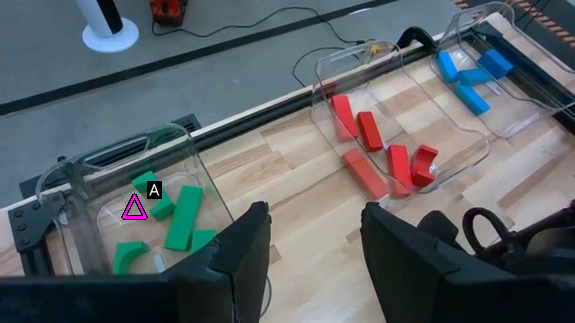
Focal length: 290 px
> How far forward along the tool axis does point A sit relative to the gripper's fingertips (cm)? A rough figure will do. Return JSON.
{"answer_cm": 27}
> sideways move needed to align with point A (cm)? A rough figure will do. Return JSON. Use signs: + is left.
{"left_cm": 23}
